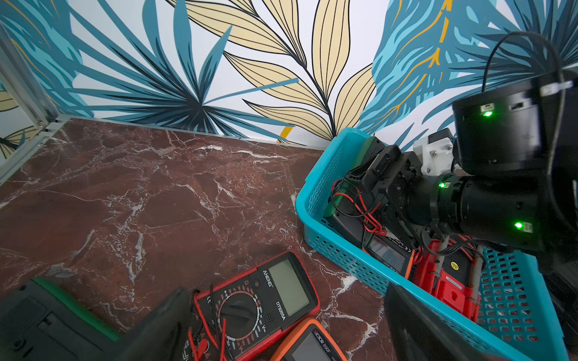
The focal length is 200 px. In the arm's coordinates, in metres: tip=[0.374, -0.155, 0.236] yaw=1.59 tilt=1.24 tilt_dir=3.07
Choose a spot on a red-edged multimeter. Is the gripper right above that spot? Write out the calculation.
Red-edged multimeter: at (263, 301)
Spot straight below the gripper: (245, 347)
Gap right in the image ≈ 0.018 m
Gap up in the image ≈ 0.044 m
Image right, in the arm's axes = (cos(yaw), sin(yaw)) = (cos(1.59), sin(1.59)) = (-0.019, 1.000)
Image up, in the arm's axes = (-sin(yaw), cos(yaw)) = (-1.000, -0.019)
Move = gap right × image right + gap up × image up = 0.018 × (-0.019, 1.000) + 0.044 × (-1.000, -0.019) = (-0.044, 0.017) m
Goal = tip + move = (0.374, -0.155) + (-0.044, 0.017) = (0.330, -0.138) m
Distance to move = √((-0.044)² + 0.017²) = 0.047 m
Lined up (within 0.02 m)? 0.047 ≥ 0.02, so no
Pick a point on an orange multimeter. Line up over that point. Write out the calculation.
Orange multimeter: at (308, 345)
Spot straight below the gripper: (245, 347)
Gap right in the image ≈ 0.071 m
Gap up in the image ≈ 0.002 m
Image right, in the arm's axes = (cos(yaw), sin(yaw)) = (cos(1.59), sin(1.59)) = (-0.019, 1.000)
Image up, in the arm's axes = (-sin(yaw), cos(yaw)) = (-1.000, -0.019)
Move = gap right × image right + gap up × image up = 0.071 × (-0.019, 1.000) + 0.002 × (-1.000, -0.019) = (-0.003, 0.071) m
Goal = tip + move = (0.374, -0.155) + (-0.003, 0.071) = (0.371, -0.084) m
Distance to move = √((-0.003)² + 0.071²) = 0.071 m
Lined up already (within 0.02 m)? 0.071 ≥ 0.02, so no
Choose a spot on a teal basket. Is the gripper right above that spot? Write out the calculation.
Teal basket: at (516, 331)
Spot straight below the gripper: (245, 347)
Gap right in the image ≈ 0.353 m
Gap up in the image ≈ 0.017 m
Image right, in the arm's axes = (cos(yaw), sin(yaw)) = (cos(1.59), sin(1.59)) = (-0.019, 1.000)
Image up, in the arm's axes = (-sin(yaw), cos(yaw)) = (-1.000, -0.019)
Move = gap right × image right + gap up × image up = 0.353 × (-0.019, 1.000) + 0.017 × (-1.000, -0.019) = (-0.024, 0.353) m
Goal = tip + move = (0.374, -0.155) + (-0.024, 0.353) = (0.350, 0.198) m
Distance to move = √((-0.024)² + 0.353²) = 0.354 m
Lined up (within 0.02 m)? 0.354 ≥ 0.02, so no
